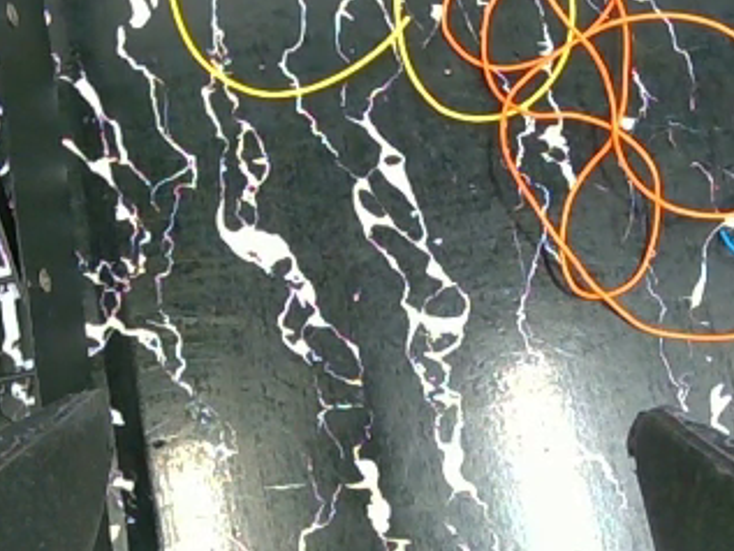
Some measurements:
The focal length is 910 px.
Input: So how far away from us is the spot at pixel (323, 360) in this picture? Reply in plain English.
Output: That's 353 mm.
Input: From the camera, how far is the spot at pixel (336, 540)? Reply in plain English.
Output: The camera is 342 mm from the spot at pixel (336, 540).
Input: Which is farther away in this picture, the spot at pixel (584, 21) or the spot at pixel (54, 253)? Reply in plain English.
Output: The spot at pixel (584, 21) is more distant.
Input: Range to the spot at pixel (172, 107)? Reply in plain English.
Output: 369 mm from the camera.
